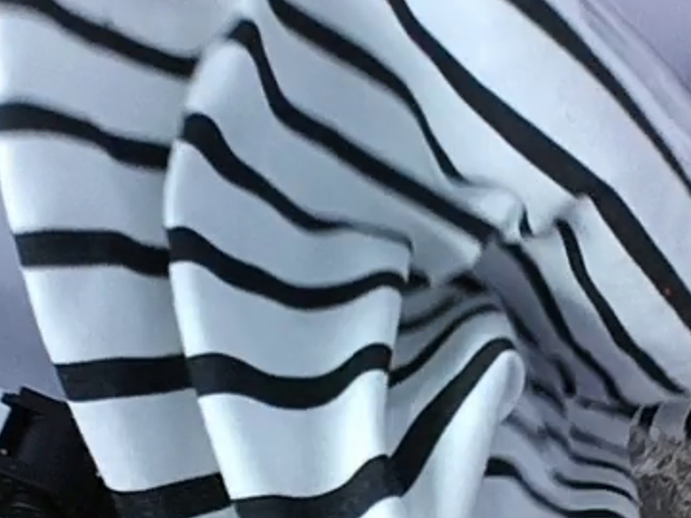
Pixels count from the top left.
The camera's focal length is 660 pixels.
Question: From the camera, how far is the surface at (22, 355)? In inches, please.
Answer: The surface at (22, 355) sits about 22.8 inches away.

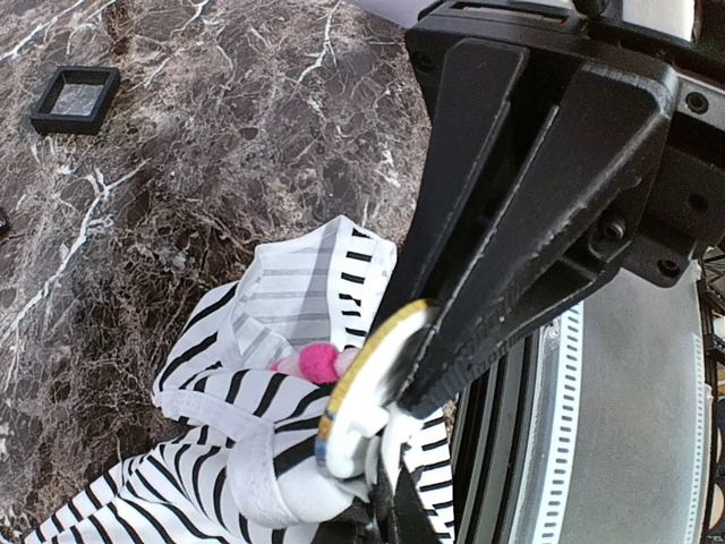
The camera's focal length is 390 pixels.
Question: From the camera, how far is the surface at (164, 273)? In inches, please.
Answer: The surface at (164, 273) sits about 10.2 inches away.

